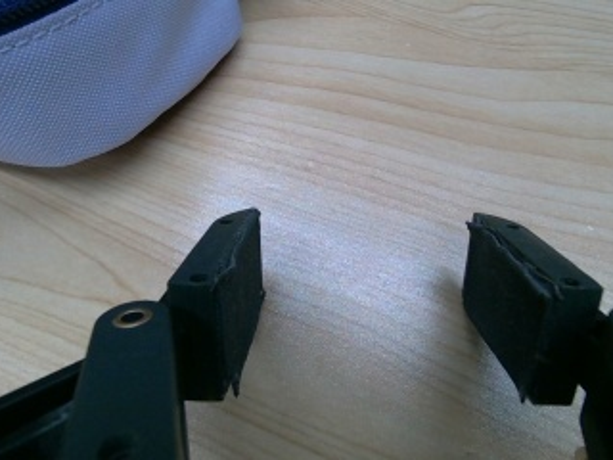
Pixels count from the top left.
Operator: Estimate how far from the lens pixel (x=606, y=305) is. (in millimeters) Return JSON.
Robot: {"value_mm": 103}
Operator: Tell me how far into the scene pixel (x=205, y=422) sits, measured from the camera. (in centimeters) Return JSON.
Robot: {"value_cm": 9.5}
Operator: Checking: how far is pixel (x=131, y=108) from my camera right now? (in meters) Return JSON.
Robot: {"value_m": 0.118}
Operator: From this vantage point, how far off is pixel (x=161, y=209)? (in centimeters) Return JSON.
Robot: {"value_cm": 12.3}
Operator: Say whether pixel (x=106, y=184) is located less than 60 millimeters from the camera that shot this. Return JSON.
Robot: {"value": false}
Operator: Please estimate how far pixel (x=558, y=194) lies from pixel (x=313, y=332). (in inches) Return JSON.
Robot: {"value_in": 3.3}
